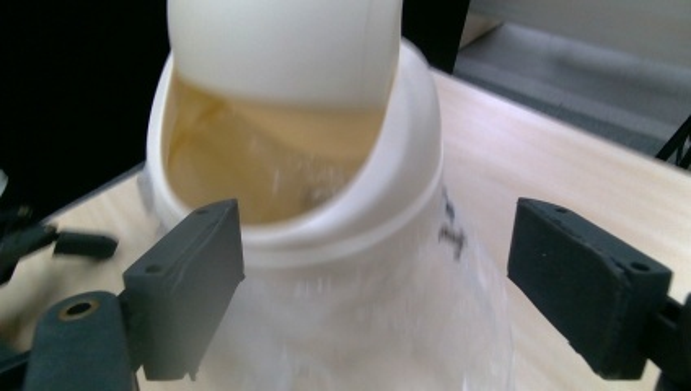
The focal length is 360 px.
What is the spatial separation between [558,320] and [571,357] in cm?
18.1

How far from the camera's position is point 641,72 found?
1661 mm

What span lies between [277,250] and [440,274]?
6.64 inches

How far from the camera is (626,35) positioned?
5.073ft

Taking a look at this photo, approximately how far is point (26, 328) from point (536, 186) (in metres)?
0.42

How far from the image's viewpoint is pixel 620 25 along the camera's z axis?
1.54 metres

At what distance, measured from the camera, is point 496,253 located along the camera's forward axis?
27.0cm

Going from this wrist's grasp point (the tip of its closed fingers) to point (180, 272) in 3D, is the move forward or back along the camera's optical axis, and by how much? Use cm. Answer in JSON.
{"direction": "back", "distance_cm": 4.7}

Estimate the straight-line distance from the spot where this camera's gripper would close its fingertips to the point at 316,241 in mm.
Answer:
21

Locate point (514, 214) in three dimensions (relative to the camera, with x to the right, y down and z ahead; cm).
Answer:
(14.1, 1.6, 29.3)

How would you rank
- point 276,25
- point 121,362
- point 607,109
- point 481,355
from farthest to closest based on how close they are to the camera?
point 607,109, point 481,355, point 276,25, point 121,362

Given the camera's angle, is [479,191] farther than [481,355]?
Yes

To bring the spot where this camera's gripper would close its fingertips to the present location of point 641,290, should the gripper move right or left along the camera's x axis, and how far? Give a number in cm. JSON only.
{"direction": "right", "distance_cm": 4.4}

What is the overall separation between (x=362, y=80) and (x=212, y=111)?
114 millimetres

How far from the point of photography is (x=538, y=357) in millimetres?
218

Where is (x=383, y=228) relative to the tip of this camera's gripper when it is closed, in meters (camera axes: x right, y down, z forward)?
(0.005, 0.005, 0.012)

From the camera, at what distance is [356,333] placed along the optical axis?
229mm

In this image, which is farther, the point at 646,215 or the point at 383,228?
the point at 646,215

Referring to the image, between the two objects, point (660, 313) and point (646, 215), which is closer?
point (660, 313)

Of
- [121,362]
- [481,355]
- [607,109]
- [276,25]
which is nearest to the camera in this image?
[121,362]

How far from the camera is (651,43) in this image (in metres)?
1.52

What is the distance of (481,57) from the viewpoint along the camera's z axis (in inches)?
74.87

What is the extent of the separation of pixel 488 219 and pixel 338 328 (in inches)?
6.04

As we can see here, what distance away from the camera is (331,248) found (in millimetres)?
121

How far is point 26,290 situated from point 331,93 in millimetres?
327

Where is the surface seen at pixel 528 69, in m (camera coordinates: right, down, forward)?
(0.932, -0.638, 1.785)

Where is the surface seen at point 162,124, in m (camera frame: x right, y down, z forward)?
(-0.078, -0.030, 0.150)
